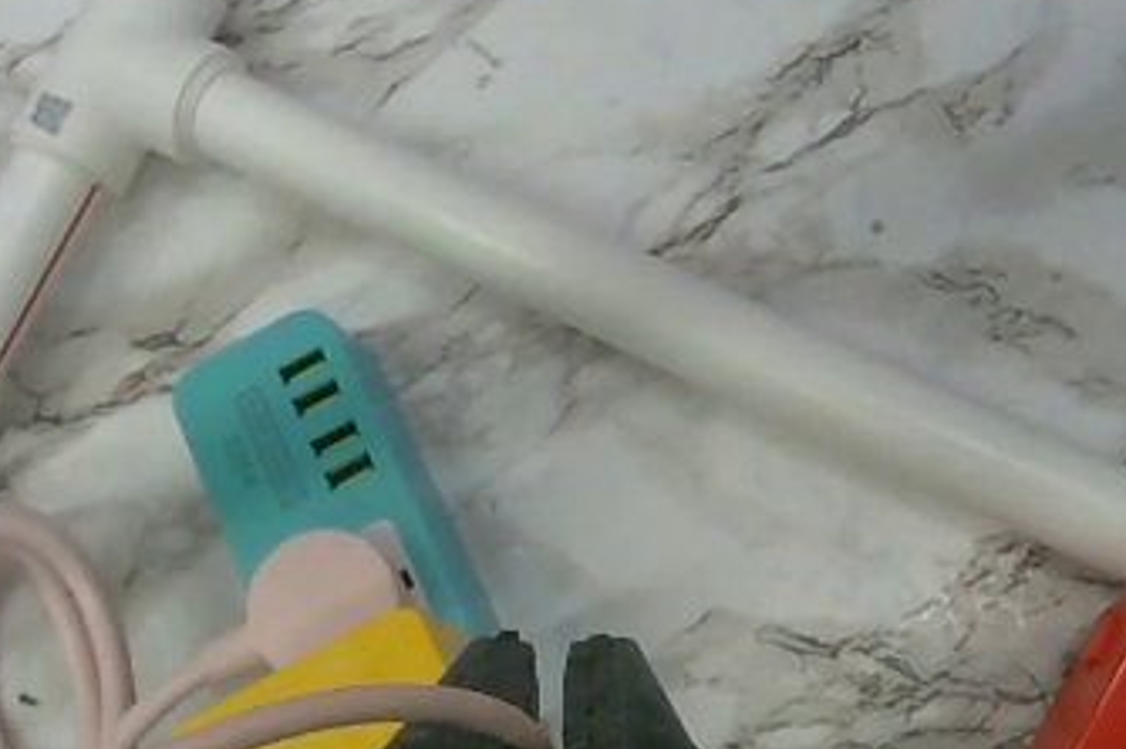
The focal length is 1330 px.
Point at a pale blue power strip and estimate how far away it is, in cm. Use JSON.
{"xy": [291, 423], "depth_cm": 34.0}
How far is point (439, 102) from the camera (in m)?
0.381
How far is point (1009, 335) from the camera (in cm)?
34.3
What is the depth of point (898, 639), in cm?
33.5
